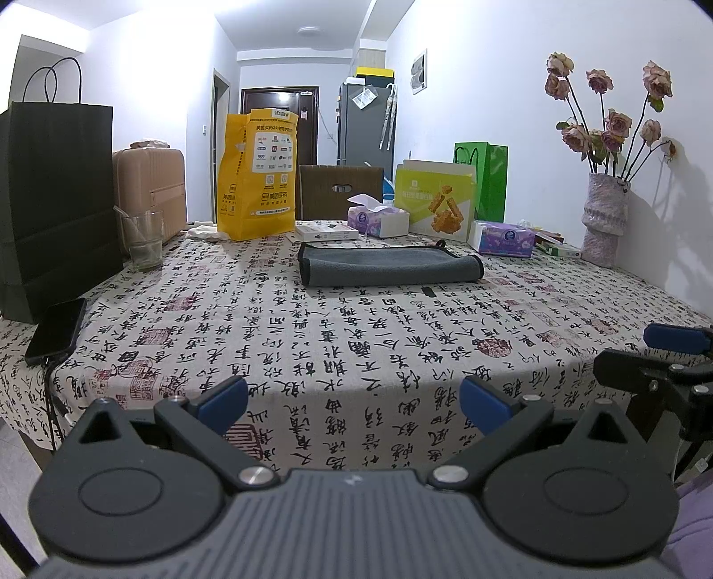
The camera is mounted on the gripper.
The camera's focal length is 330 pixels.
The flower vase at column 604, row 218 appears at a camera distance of 66cm.
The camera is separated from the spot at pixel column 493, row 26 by 115cm.
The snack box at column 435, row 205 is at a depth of 82cm.
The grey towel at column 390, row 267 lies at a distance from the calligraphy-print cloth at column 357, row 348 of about 19cm.
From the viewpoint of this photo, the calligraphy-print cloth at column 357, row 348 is 34cm away.
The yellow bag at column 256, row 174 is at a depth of 70cm.
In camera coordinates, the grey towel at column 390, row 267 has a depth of 50cm.
